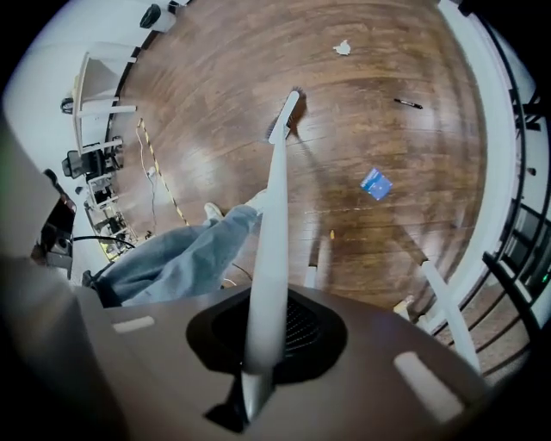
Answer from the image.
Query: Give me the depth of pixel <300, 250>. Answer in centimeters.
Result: 77.9
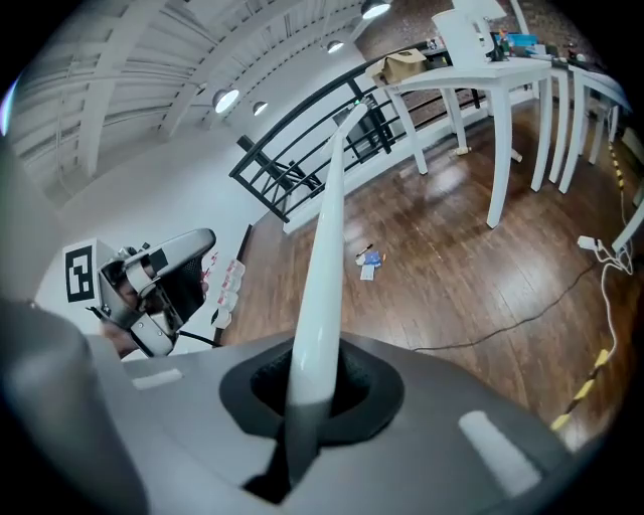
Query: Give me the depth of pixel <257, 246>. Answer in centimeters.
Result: 247.1
